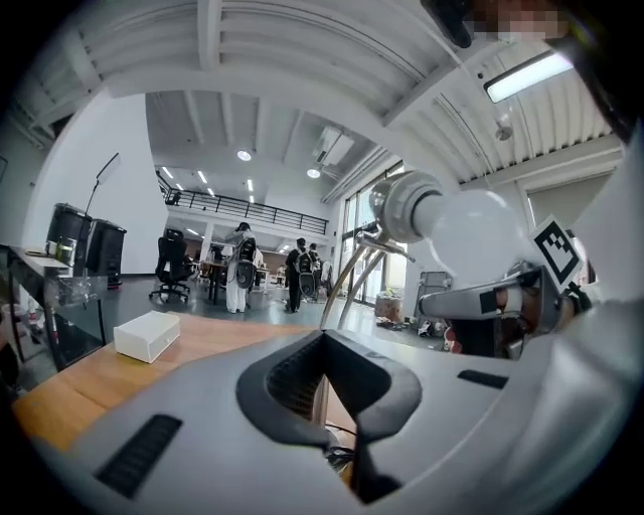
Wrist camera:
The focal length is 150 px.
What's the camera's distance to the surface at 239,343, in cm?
56.8 centimeters.
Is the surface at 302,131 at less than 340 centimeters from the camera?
No.
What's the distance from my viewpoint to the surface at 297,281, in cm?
302.6 centimeters.
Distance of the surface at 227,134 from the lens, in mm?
4612 millimeters.
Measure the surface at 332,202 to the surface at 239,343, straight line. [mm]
7587 millimeters.
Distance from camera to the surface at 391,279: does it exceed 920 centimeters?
No.
